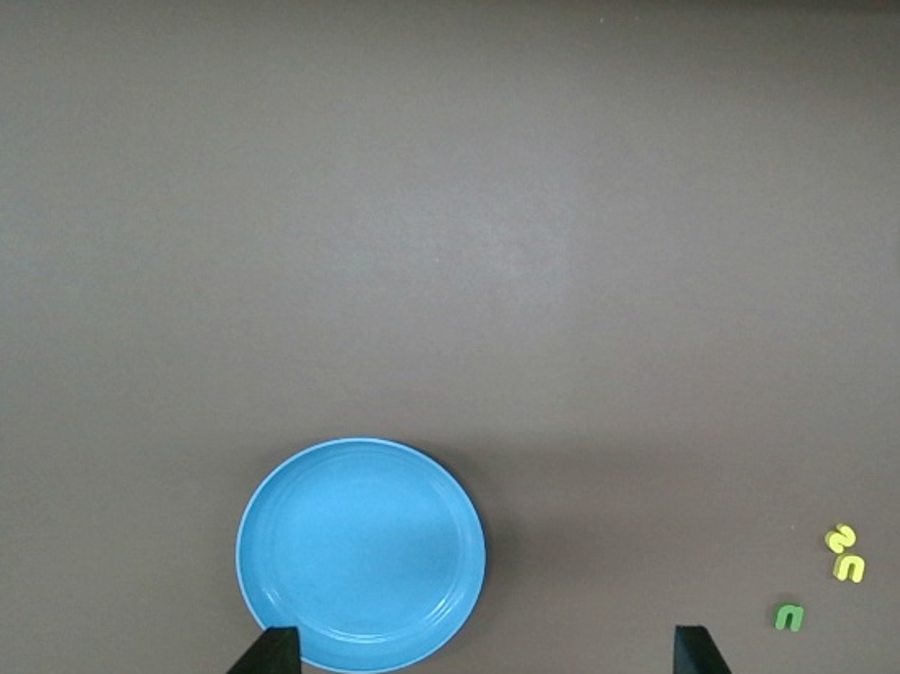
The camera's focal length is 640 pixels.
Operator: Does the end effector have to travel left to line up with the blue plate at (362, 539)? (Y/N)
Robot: Y
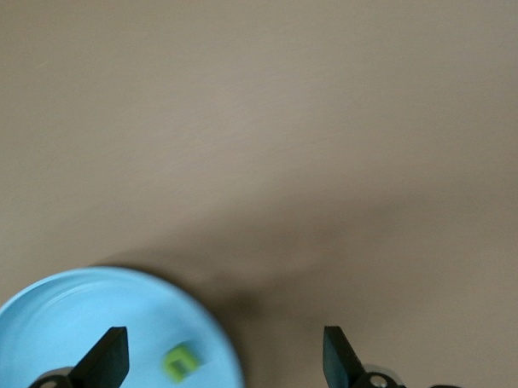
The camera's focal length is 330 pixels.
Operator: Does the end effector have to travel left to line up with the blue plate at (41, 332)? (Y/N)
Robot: Y
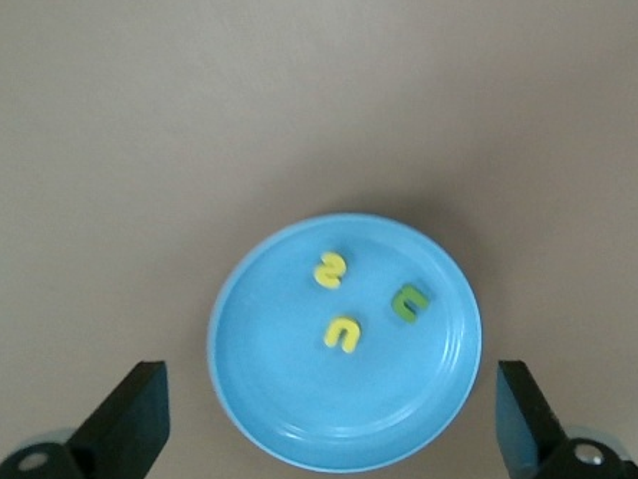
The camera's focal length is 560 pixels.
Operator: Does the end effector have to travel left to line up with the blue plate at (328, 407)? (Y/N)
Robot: Y
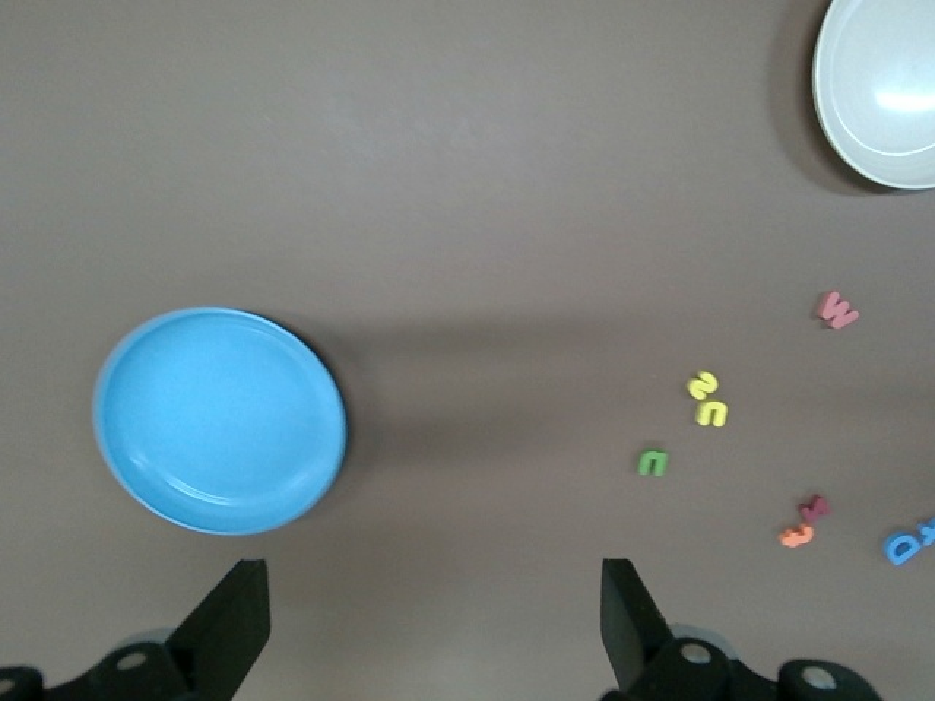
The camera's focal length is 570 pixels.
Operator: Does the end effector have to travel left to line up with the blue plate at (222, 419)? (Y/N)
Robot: Y
